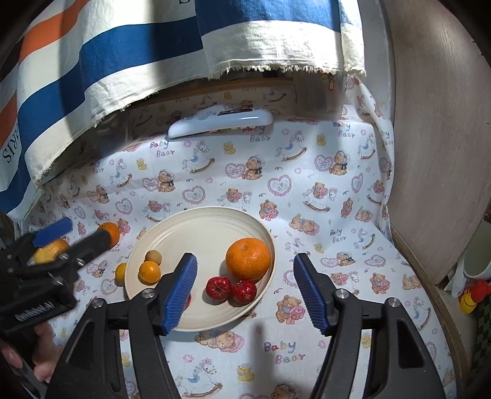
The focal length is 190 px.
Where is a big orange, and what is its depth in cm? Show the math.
Pixel: (248, 258)
Endpoints: (225, 259), (270, 259)
Apparent size = 270 - 225 = 45 px
Actual size ≈ 4.7 cm
Distance from the camera = focal length · actual size / apparent size = 190 · 4.7 / 45 = 19.8 cm
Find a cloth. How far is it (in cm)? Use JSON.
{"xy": [319, 190], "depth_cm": 26.6}
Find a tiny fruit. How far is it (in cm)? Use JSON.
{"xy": [218, 287], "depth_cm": 18.0}
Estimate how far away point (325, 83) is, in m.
0.203
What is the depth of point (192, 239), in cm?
26.4
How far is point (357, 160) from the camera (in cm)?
24.8
